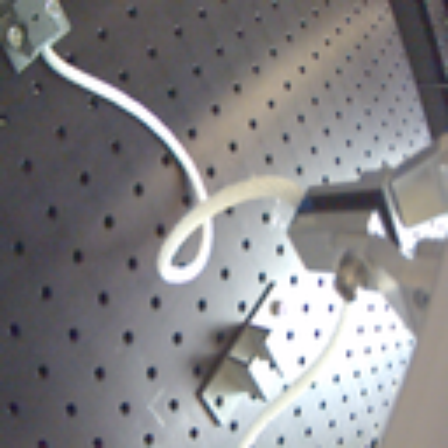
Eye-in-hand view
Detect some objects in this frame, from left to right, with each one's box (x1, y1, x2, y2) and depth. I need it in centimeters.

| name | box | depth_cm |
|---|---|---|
| white cable | [42, 46, 214, 284] | 21.8 |
| metal bracket | [200, 284, 301, 424] | 24.2 |

